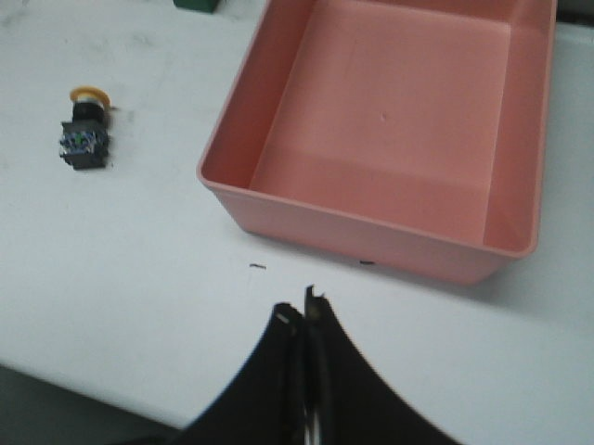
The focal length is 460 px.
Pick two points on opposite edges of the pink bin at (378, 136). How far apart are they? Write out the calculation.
Real size ≈ 23.8 cm
Edges: (220, 119), (543, 144)
Size in pixels = √((543 - 220)² + (144 - 119)²) = 324 px
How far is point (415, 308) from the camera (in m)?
0.387
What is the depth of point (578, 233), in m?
0.404
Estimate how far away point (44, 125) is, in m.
0.500
